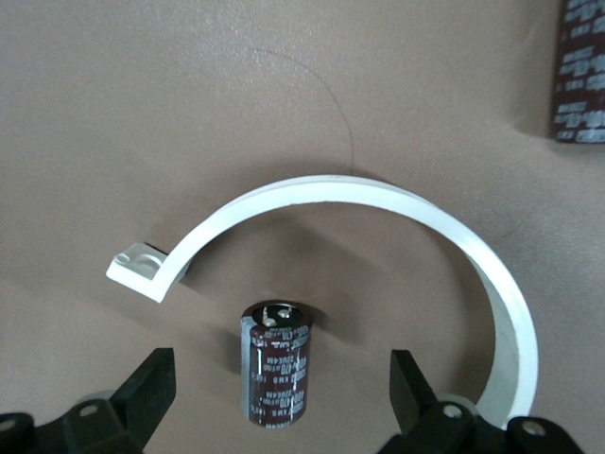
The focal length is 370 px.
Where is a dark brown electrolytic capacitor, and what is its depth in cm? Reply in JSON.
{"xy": [277, 365], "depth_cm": 14.7}
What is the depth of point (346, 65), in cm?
13.9
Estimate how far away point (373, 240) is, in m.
0.157
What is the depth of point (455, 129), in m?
0.142
